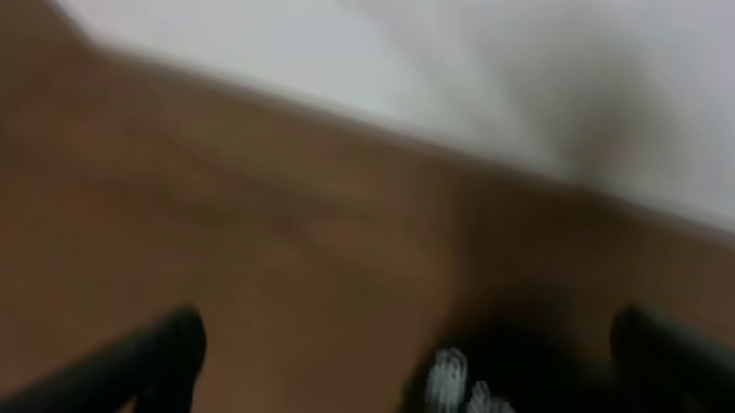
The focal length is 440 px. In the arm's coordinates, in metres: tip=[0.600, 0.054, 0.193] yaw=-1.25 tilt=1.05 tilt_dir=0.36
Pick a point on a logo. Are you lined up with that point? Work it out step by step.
Logo: pixel (455, 384)
Where the gripper would land if it went straight down: (430, 411)
Error right in the image ≈ 0.015 m
Error up in the image ≈ 0.015 m
Image right, in the arm's axes = (cos(yaw), sin(yaw)) = (cos(-1.25), sin(-1.25)) = (0.315, -0.949)
Image up, in the arm's axes = (-sin(yaw), cos(yaw)) = (0.949, 0.315)
Move = error right × image right + error up × image up = 0.015 × (0.315, -0.949) + 0.015 × (0.949, 0.315) = (0.019, -0.010) m
New position = tip + move = (0.600, 0.054) + (0.019, -0.010) = (0.619, 0.044) m
Length of the move = √(0.019² + (-0.010)²) = 0.021 m
Lined up (within 0.02 m)? 0.021 ≥ 0.02, so no
